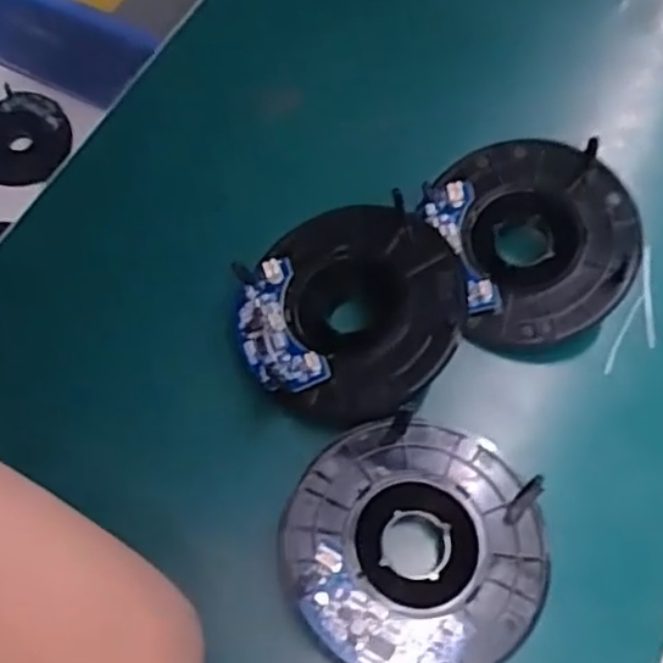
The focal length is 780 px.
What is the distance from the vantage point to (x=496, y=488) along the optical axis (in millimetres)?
320

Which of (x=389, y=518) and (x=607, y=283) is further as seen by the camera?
(x=607, y=283)

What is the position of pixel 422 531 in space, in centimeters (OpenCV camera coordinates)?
(3.7, 8.1, 31.6)

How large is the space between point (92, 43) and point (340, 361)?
543mm

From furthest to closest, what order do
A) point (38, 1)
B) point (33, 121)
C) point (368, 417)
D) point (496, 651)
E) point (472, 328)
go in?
point (33, 121)
point (38, 1)
point (472, 328)
point (368, 417)
point (496, 651)

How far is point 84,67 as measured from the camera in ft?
2.530

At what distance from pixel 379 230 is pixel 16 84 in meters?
0.622

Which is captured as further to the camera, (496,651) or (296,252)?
(296,252)

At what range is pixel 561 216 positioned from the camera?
0.370 m

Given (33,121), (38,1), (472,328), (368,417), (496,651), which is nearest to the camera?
(496,651)

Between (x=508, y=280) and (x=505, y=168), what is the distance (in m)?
0.055

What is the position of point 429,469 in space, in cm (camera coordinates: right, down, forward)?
(4.1, 5.7, 32.3)

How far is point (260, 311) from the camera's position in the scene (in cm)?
35.1

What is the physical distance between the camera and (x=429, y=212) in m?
0.372

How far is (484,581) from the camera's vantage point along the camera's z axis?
304 mm

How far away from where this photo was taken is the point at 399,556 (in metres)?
0.310

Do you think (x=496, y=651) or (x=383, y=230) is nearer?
(x=496, y=651)

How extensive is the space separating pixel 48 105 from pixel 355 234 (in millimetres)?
560

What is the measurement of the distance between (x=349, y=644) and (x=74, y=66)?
675 mm

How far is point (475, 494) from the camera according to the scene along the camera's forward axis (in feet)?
1.047

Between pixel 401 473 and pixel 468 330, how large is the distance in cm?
8.3

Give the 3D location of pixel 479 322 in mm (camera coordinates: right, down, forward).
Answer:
(70, -4, 367)

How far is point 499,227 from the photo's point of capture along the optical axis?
1.255 feet
